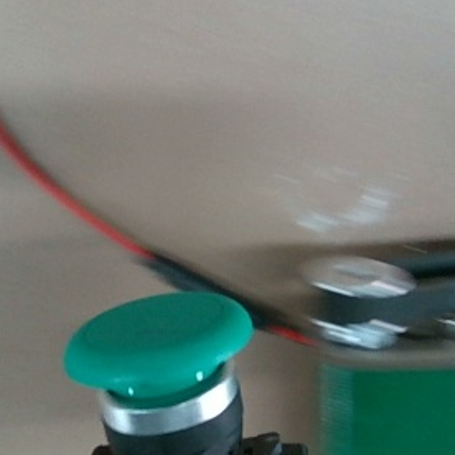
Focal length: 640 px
length estimate for the green-capped button: 0.037 meters.
